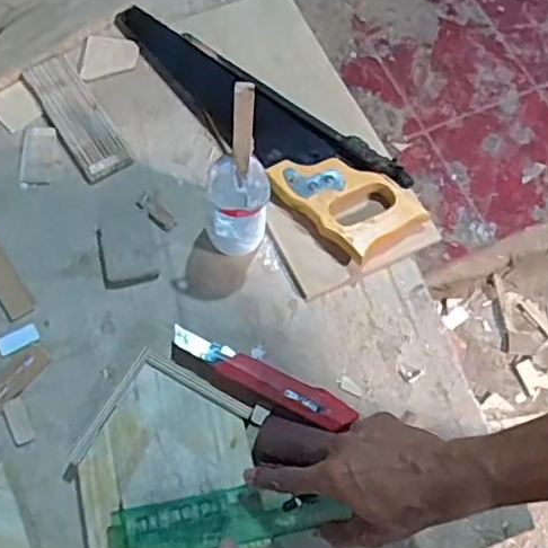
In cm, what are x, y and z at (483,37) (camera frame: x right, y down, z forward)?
(50.1, -56.5, 158.6)

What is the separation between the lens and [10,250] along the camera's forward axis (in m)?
0.672

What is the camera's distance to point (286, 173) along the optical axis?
686 millimetres

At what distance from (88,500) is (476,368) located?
985 mm

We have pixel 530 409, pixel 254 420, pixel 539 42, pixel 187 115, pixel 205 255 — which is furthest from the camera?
pixel 539 42

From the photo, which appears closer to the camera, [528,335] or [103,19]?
[103,19]

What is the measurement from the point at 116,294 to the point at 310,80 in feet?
1.070

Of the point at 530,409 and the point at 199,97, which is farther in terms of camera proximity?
the point at 530,409

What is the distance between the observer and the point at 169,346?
64.1 centimetres

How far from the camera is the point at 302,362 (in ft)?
2.107

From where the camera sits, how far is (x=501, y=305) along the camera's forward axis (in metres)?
1.421

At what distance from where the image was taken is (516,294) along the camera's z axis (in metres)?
1.428

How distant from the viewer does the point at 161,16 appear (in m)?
0.804

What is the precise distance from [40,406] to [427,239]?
0.408m

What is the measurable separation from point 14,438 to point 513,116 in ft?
4.172

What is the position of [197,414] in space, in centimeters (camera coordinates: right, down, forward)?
(-6.7, 12.4, 59.6)

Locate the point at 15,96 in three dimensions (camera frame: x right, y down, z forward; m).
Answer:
(-0.281, -0.193, 0.747)

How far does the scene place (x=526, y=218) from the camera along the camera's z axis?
4.505 feet

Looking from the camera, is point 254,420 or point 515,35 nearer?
point 254,420

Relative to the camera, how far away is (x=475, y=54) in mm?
1560

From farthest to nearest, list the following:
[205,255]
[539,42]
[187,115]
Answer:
[539,42] > [187,115] > [205,255]

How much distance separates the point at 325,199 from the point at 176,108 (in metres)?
0.207

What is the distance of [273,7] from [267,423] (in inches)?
19.53
